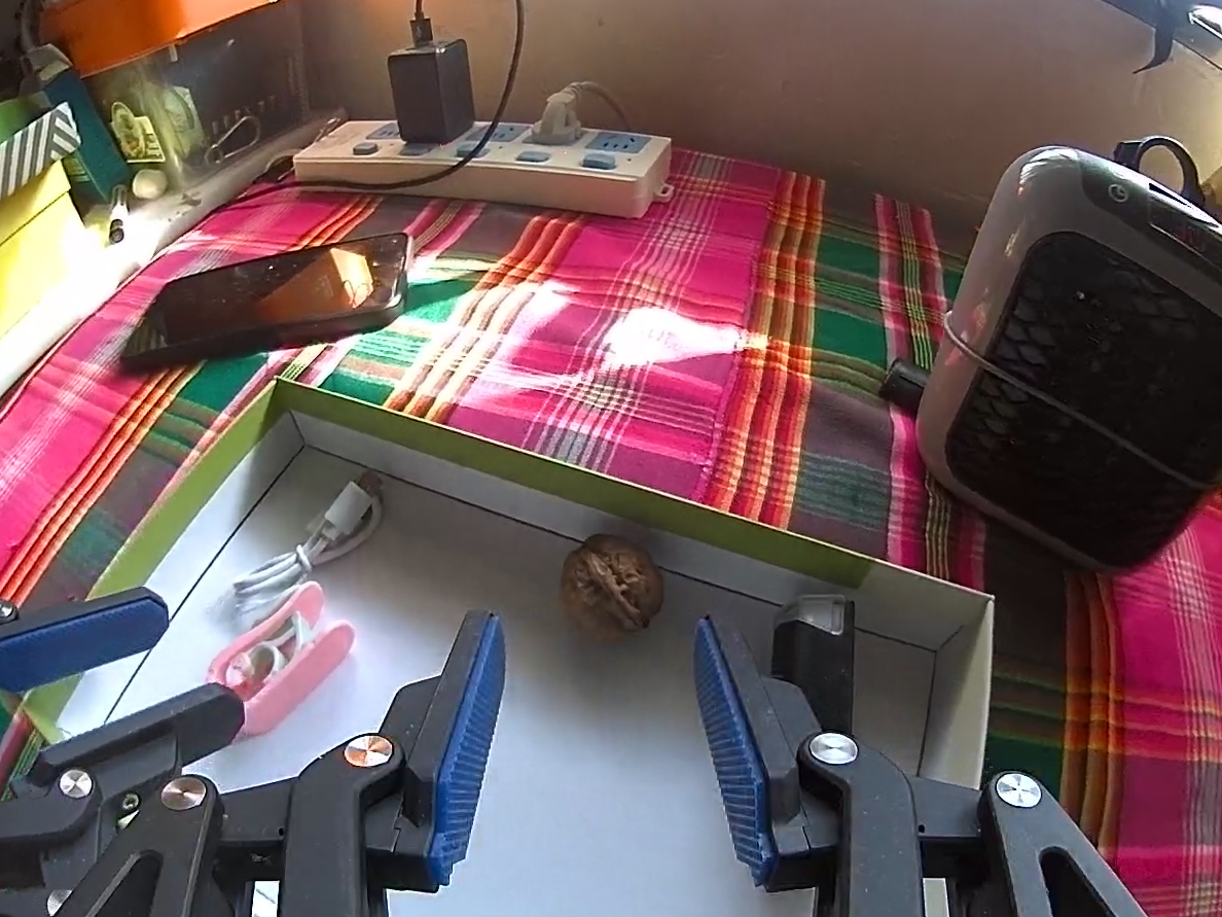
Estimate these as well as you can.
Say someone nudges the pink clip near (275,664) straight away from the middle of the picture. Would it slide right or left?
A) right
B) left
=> B
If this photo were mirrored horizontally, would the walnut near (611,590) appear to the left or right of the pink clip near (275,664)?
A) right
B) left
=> B
